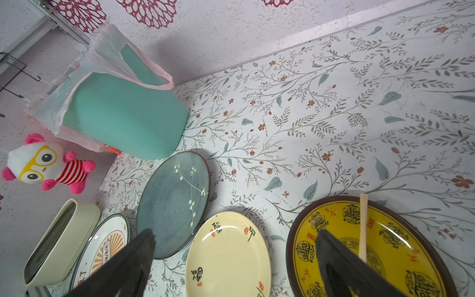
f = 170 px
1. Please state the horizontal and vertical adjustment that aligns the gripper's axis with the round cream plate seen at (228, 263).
Roughly 13 mm left and 192 mm down.
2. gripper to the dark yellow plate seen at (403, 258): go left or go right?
Going by the photo, right.
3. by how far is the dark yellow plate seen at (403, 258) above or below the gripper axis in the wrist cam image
Around 96 mm down, I think.
